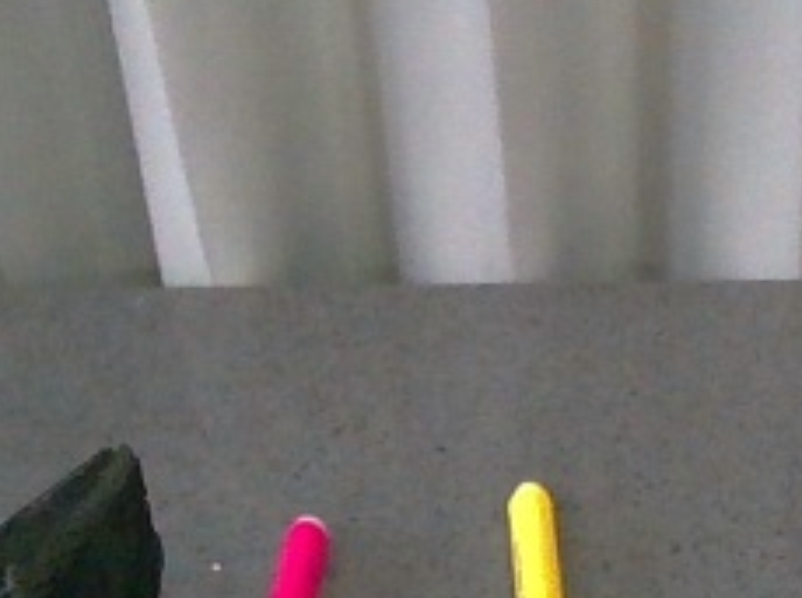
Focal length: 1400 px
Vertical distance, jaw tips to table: 0.286 meters
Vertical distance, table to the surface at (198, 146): 0.077 meters
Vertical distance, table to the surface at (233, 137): 0.074 meters
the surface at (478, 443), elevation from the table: 0.000 meters
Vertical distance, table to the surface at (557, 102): 0.083 meters
